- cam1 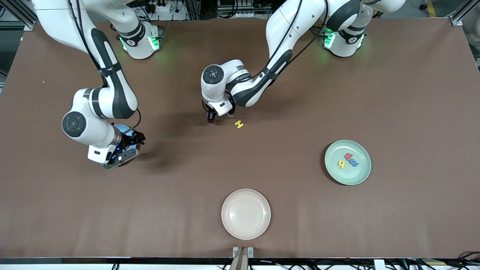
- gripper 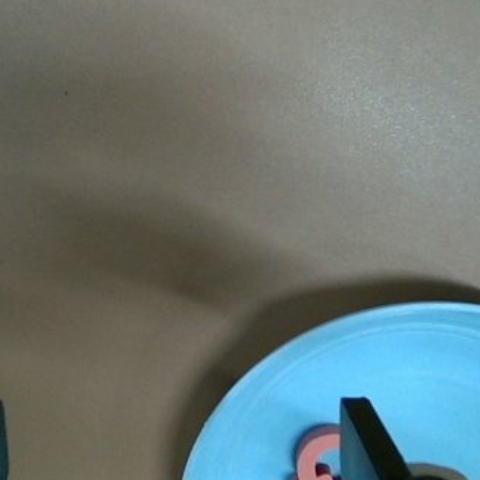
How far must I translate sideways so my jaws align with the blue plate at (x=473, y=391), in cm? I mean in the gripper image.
right by 11.7

